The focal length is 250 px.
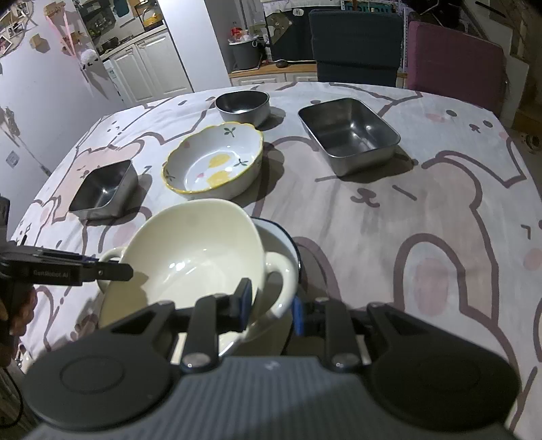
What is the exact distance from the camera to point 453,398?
34mm

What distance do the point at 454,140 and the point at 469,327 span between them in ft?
0.990

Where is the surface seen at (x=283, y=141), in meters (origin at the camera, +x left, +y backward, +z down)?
(-0.019, -0.380, -0.140)

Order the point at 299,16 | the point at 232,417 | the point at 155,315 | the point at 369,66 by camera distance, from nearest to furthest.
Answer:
the point at 232,417
the point at 155,315
the point at 369,66
the point at 299,16

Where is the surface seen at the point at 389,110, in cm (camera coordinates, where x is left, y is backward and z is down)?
(-21.5, -38.5, -21.9)

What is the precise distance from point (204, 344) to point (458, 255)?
0.905 feet

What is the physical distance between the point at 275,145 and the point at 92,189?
359 mm

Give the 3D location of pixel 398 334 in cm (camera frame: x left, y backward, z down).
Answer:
(-3.7, -6.3, 3.1)

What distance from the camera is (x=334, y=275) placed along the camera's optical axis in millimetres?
243

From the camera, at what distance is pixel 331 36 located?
796 mm

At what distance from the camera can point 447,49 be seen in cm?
99.4

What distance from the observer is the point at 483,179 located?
0.871ft

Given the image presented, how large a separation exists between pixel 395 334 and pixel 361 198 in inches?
9.75

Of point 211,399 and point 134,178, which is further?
point 134,178

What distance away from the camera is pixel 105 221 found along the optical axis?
36.6 centimetres

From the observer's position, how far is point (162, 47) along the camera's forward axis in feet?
5.675

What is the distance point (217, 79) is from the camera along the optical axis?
1975 millimetres

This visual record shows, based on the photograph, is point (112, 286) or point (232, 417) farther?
point (112, 286)

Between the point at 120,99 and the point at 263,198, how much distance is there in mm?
1292

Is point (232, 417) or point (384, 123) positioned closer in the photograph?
point (232, 417)

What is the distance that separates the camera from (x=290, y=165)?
13.59 inches

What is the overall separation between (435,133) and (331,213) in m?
0.253

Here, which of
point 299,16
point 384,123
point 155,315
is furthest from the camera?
point 299,16
